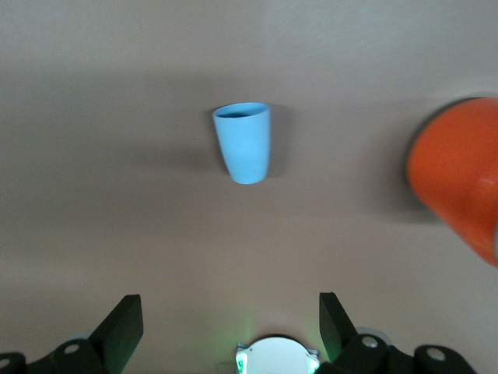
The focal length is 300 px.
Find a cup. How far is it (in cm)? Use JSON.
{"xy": [243, 142], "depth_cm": 41.3}
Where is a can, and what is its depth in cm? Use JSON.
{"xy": [459, 175], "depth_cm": 34.9}
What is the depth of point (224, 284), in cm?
60.5
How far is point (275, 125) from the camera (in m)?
0.461
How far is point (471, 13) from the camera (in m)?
0.382
